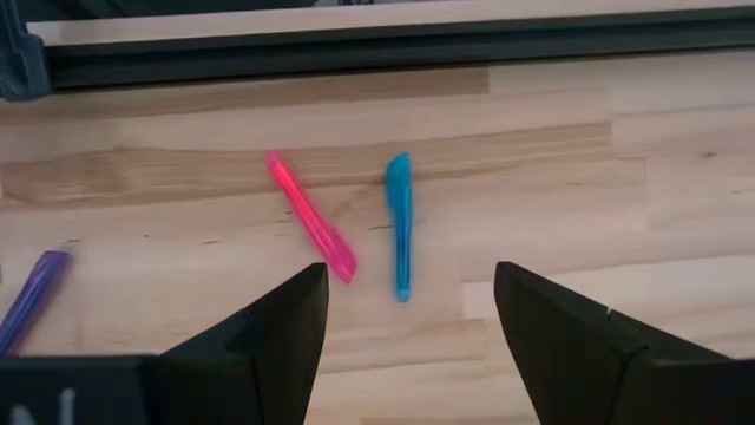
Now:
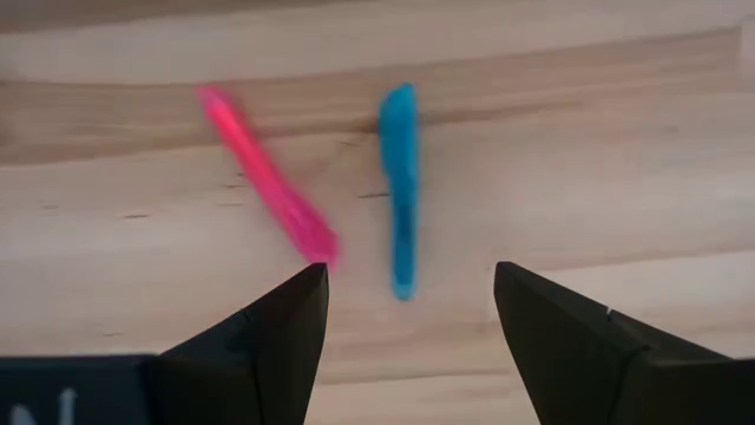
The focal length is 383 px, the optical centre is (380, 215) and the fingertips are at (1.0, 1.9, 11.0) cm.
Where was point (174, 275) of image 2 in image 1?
[236, 286]
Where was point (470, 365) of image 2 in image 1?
[451, 354]
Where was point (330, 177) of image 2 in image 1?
[351, 215]
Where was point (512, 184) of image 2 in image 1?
[475, 220]
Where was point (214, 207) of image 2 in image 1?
[270, 236]
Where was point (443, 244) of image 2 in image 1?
[430, 262]
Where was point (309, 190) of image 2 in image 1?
[337, 223]
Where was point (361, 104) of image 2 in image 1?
[374, 165]
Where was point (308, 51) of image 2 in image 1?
[340, 131]
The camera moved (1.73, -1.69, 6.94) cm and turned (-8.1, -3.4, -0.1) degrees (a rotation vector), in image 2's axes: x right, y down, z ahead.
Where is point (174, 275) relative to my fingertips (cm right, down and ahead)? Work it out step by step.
In image 1: (236, 286)
Lens distortion: small
With the camera's turn undone = (236, 286) rotated by (8.1, 3.4, 0.1) degrees = (263, 230)
Shift in x = 263 − 174 = 89 px
Pixels from centre = 263 − 380 = -117 px
Depth = (focal length × move right − pixels from centre × move ahead) ÷ shift = (383 × 1.73 − (-117) × 6.94) ÷ 89 = (662.59 − (-811.98)) ÷ 89 = 1474.57 ÷ 89 = 16.6 cm
Right of the camera = (x − centre x) × depth ÷ focal length = (174 − 380) × 16.6 ÷ 383 = -8.9 cm
Down from the camera = (y − centre y) × depth ÷ focal length = (275 − 215) × 16.6 ÷ 383 = 2.6 cm
Offset = (right, down, depth) − fingertips = (-8.9, 2.6, 16.6) − (1.0, 1.9, 11.0) = (-9.9, 0.7, 5.6) cm
Is that point where the fingertips would close? no
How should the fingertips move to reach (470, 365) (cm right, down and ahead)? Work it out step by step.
In image 1: (451, 354)
Lens distortion: small
With the camera's turn undone = (451, 354) rotated by (8.1, 3.4, 0.1) degrees = (471, 297)
Shift in y = 297 − 365 = -68 px
Pixels from centre = 297 − 215 = 82 px
Depth = (focal length × move down − pixels from centre × move ahead) ÷ shift = (383 × (-1.69) − 82 × 6.94) ÷ (-68) = (-647.27 − 569.08) ÷ (-68) = -1216.35 ÷ (-68) = 17.9 cm
Right of the camera = (x − centre x) × depth ÷ focal length = (470 − 380) × 17.9 ÷ 383 = 4.2 cm
Down from the camera = (y − centre y) × depth ÷ focal length = (365 − 215) × 17.9 ÷ 383 = 7.0 cm
Offset = (right, down, depth) − fingertips = (4.2, 7.0, 17.9) − (1.0, 1.9, 11.0) = (3.2, 5.1, 6.9) cm
Is that point where the fingertips would close? no
